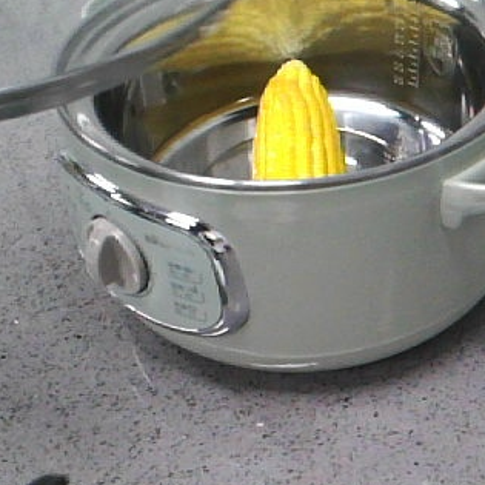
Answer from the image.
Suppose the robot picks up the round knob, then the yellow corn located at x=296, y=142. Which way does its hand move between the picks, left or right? right
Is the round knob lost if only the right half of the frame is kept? yes
